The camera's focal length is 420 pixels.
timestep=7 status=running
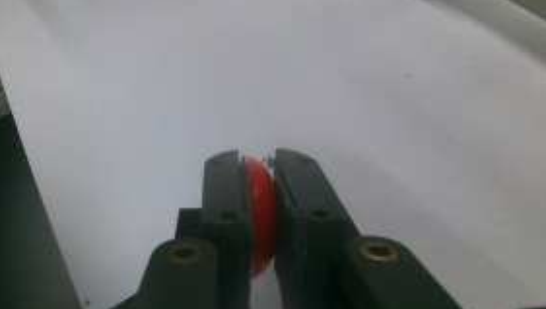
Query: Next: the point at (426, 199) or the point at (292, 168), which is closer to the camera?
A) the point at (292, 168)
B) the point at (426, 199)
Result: A)
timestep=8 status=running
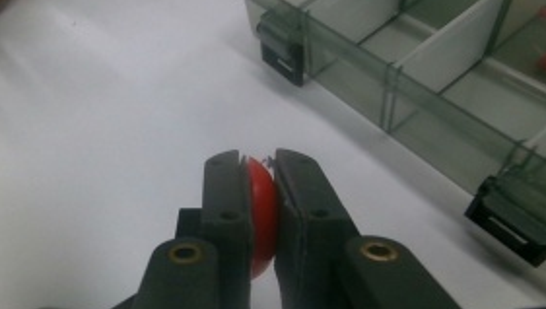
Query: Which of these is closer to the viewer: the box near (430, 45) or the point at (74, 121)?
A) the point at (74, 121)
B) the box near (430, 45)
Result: B)
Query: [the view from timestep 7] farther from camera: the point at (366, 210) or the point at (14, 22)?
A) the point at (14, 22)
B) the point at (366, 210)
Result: A)
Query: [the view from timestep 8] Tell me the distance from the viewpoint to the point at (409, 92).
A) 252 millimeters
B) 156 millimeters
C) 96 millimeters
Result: B)
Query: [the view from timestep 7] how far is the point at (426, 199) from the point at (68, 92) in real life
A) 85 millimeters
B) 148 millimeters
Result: B)
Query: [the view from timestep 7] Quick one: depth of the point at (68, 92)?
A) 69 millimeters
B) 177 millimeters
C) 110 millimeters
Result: B)
